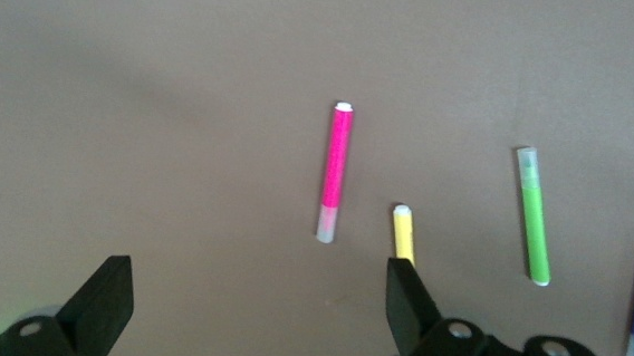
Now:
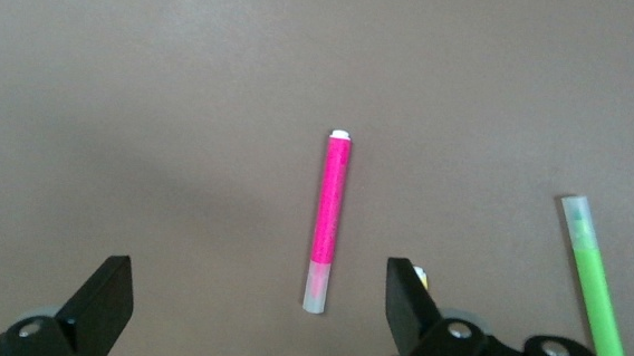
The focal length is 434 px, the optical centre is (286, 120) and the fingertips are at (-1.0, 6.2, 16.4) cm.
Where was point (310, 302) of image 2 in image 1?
[322, 235]
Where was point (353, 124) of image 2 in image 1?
[354, 95]
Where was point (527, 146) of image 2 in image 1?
[494, 109]
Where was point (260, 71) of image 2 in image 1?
[271, 50]
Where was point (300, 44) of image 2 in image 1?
[306, 24]
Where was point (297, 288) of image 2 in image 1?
[311, 223]
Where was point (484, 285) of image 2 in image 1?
[454, 217]
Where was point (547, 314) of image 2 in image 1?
[498, 237]
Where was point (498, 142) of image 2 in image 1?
[472, 106]
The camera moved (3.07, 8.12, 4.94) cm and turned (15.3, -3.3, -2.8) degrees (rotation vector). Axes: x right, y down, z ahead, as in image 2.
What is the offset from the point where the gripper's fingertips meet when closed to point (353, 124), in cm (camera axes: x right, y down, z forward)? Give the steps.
Match in image 1: (354, 95)
Lens distortion: small
With the camera's turn undone = (354, 95) rotated by (-15.3, 3.3, 2.8) degrees = (380, 217)
Parallax in y = 217 - 124 = 93 px
Pixels from centre = 217 - 120 = 97 px
Depth = (focal length * move down - pixels from centre * move ahead) / parallax = (434 * 8.12 - 97 * 4.94) / 93 = (3524.08 - 479.18) / 93 = 3044.9 / 93 = 32.7 cm
Right of the camera = (x - centre x) * depth / focal length = (353 - 286) * 32.7 / 434 = 5.0 cm
Down from the camera = (y - centre y) * depth / focal length = (124 - 120) * 32.7 / 434 = 0.3 cm
From the fingertips = (right, down, depth) - fingertips = (5.0, 0.3, 32.7) - (-1.0, 6.2, 16.4) = (6.0, -5.9, 16.3) cm
Between the fingers? no
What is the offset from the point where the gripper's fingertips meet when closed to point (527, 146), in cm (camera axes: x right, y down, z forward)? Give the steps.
Match in image 1: (494, 109)
Lens distortion: small
With the camera's turn undone = (494, 109) rotated by (-15.3, 3.3, 2.8) degrees = (531, 240)
Parallax in y = 240 - 146 = 94 px
Pixels from centre = 240 - 120 = 120 px
Depth = (focal length * move down - pixels from centre * move ahead) / parallax = (434 * 8.12 - 120 * 4.94) / 94 = (3524.08 - 592.8) / 94 = 2931.28 / 94 = 31.2 cm
Right of the camera ≈ 17.5 cm
Down from the camera ≈ 1.9 cm
From the fingertips = (right, down, depth) - fingertips = (17.5, 1.9, 31.2) - (-1.0, 6.2, 16.4) = (18.5, -4.3, 14.8) cm
Between the fingers? no
